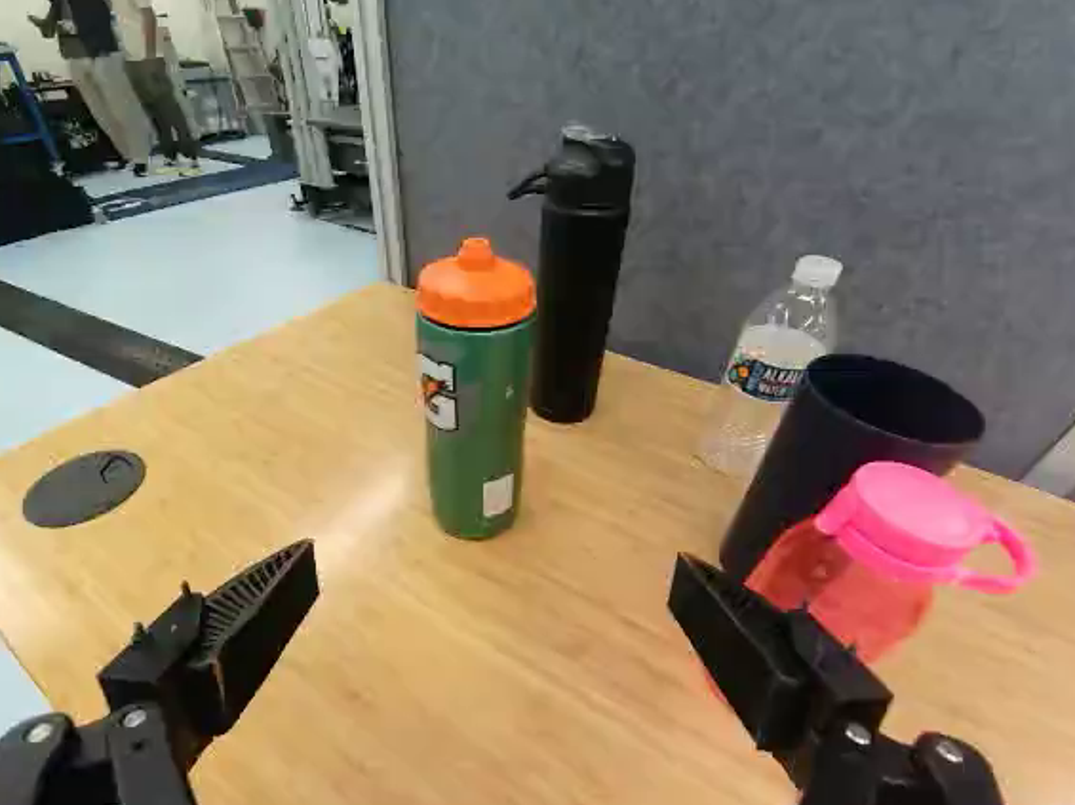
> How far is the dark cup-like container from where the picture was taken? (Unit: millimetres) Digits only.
238
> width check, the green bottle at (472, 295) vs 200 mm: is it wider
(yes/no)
No
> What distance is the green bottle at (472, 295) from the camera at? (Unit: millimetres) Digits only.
237
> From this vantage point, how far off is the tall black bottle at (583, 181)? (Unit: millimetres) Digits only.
338
